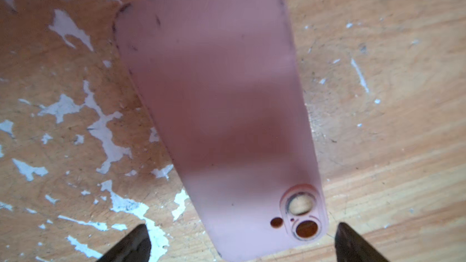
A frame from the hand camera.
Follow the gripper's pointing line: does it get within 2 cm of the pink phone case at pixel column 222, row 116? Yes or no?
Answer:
No
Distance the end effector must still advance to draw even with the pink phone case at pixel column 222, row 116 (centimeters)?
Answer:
~1.9 cm
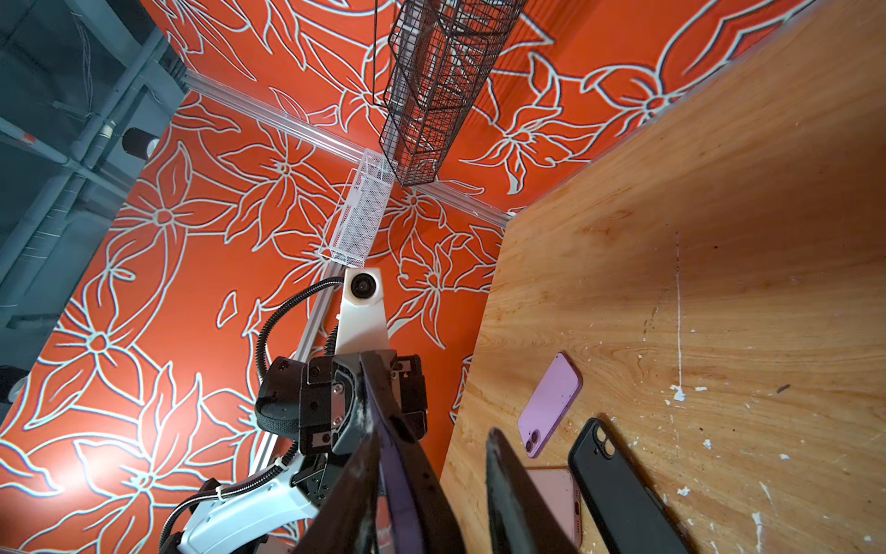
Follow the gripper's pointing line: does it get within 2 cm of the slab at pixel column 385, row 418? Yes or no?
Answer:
No
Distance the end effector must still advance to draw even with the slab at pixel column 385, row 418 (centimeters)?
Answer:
~2.9 cm
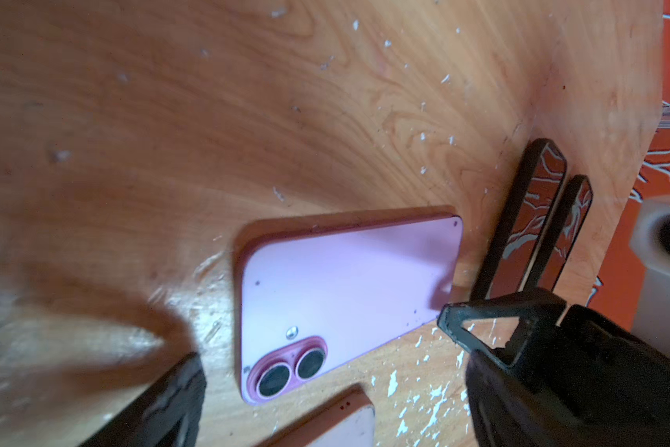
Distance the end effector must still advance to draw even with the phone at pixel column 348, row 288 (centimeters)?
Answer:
~4.0 cm
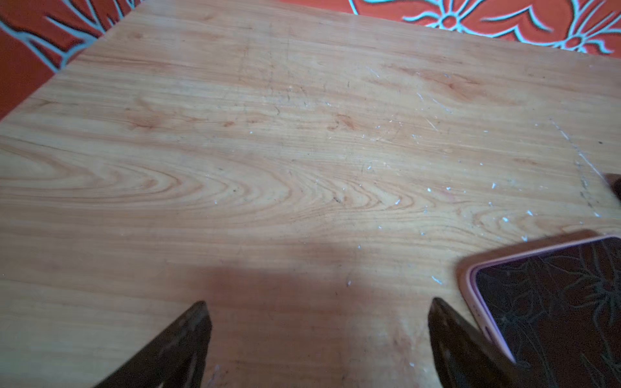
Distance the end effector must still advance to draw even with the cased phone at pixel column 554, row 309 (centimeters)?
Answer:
~2.9 cm
